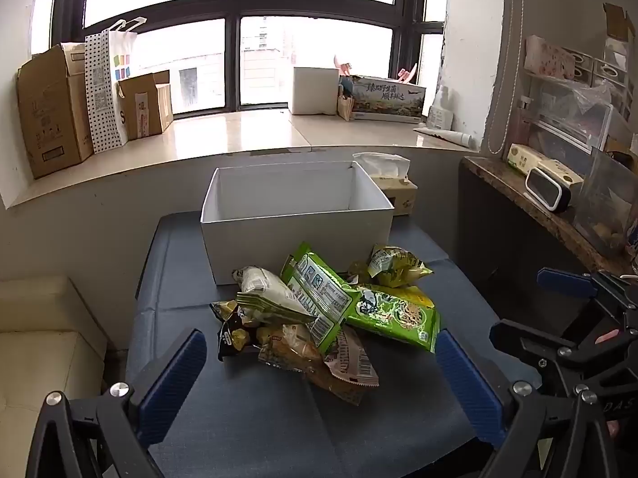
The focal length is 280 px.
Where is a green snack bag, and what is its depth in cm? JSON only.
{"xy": [321, 291], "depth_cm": 31.6}
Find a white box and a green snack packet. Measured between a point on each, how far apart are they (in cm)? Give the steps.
White box: pixel (261, 224), depth ≈ 37.7 cm
Green snack packet: pixel (391, 265), depth ≈ 39.4 cm
Offset across the image ≈ 19.4 cm
Depth offset = 39.4 − 37.7 = 1.7 cm
Total distance = √(offset across the image² + depth offset²) = √(19.4² + 1.7²) = 19.5 cm
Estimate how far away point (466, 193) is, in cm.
83.4
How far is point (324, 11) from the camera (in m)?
0.795
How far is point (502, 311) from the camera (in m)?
1.122
